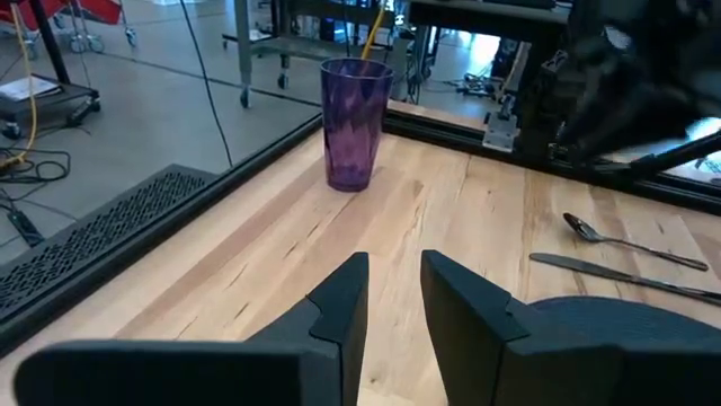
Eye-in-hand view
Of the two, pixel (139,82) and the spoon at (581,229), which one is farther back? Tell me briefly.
Between pixel (139,82) and the spoon at (581,229), the object deeper in the scene is pixel (139,82).
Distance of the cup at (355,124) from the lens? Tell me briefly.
The cup at (355,124) sits 44.1 cm from the camera.
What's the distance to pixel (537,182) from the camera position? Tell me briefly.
The distance between the lens and pixel (537,182) is 57.6 cm.
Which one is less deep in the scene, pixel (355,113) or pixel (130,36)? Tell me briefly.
Between pixel (355,113) and pixel (130,36), the one closer to the camera is pixel (355,113).
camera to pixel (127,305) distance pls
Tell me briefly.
Pixel (127,305) appears at a camera distance of 31.9 cm.
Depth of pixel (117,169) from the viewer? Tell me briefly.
The distance from the camera to pixel (117,169) is 194.7 cm.
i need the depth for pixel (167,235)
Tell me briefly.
Pixel (167,235) appears at a camera distance of 39.3 cm.
